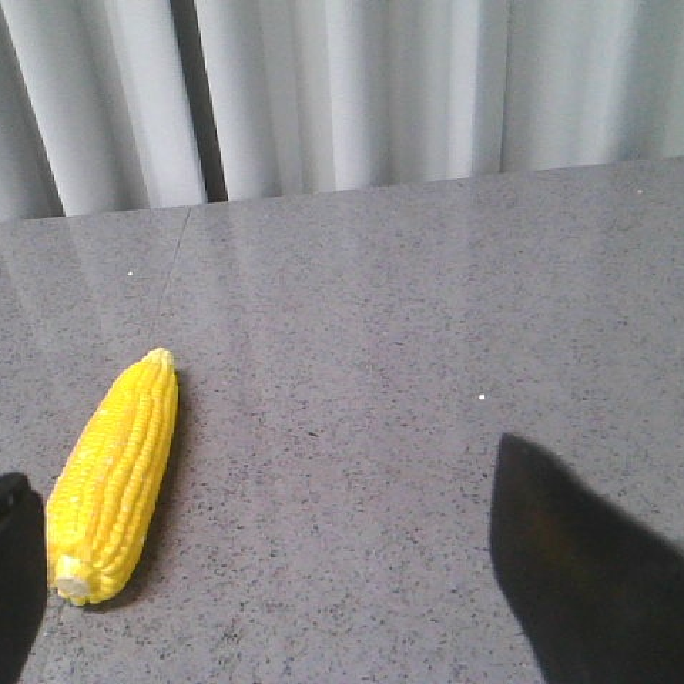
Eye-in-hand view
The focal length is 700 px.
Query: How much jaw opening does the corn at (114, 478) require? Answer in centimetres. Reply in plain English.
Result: The corn at (114, 478) measures 5.0 centimetres across.
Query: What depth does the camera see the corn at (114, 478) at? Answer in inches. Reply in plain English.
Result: From the lens, the corn at (114, 478) is about 13.7 inches away.
